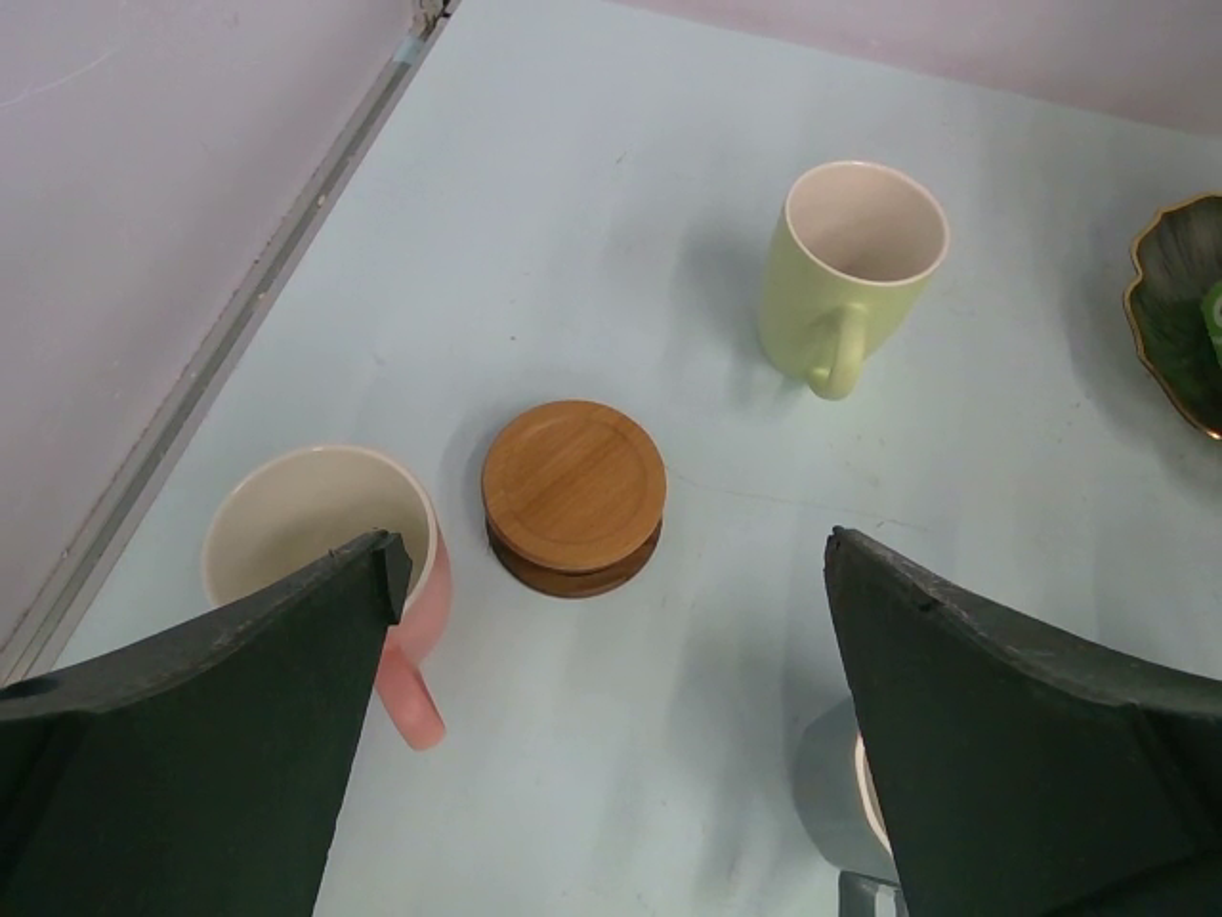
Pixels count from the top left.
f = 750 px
Question: After flipping this image so top swaps with bottom, is the yellow-green mug near <863, 234> on the left or right? Answer in JSON.
Answer: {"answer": "right"}

Question: After a quarter turn clockwise of the image, which of the yellow-green mug near <863, 234> or the pink mug near <298, 507> lies closer to the right edge? Answer in JSON.
Answer: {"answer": "the yellow-green mug"}

Question: If a curtain were drawn across the photo starting from the right edge, would the yellow-green mug near <863, 234> be hidden before the centre is? Answer in JSON.
Answer: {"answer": "yes"}

